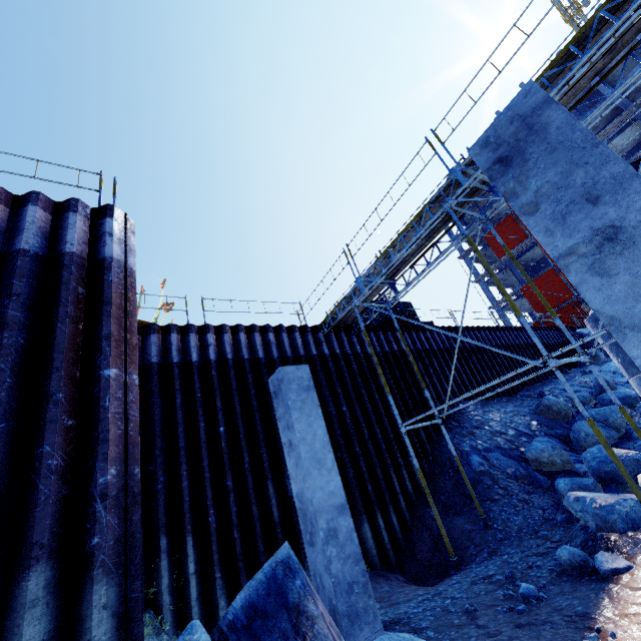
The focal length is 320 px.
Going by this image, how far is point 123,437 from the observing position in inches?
160

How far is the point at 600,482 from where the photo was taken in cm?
746

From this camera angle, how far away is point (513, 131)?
249 centimetres

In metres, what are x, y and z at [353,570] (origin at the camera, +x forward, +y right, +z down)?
(4.66, 0.47, 3.63)

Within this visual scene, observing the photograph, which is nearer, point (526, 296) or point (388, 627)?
point (388, 627)

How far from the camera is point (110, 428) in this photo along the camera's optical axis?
3936 mm

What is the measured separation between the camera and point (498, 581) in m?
5.71

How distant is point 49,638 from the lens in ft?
9.57

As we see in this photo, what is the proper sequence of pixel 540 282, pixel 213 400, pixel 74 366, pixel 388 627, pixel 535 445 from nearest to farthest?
pixel 74 366 → pixel 388 627 → pixel 213 400 → pixel 535 445 → pixel 540 282

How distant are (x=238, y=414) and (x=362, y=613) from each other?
543cm

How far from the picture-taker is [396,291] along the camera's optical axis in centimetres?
1068

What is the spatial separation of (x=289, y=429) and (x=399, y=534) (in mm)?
6166

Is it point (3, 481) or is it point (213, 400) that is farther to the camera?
point (213, 400)

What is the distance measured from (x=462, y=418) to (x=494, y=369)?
16.7ft

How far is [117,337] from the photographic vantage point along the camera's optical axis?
4605 millimetres

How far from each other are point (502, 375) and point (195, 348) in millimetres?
14619

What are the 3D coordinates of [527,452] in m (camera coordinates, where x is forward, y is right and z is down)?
(9.43, 6.09, 3.88)

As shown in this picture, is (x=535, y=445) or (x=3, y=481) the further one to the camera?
(x=535, y=445)

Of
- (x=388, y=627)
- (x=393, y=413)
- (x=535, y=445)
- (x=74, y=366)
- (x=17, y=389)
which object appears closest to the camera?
(x=17, y=389)

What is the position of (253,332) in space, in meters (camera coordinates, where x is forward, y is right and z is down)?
(10.52, -2.19, 0.38)

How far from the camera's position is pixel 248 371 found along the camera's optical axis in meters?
9.67

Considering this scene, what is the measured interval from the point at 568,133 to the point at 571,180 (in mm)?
329

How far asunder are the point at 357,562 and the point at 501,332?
17.3 meters
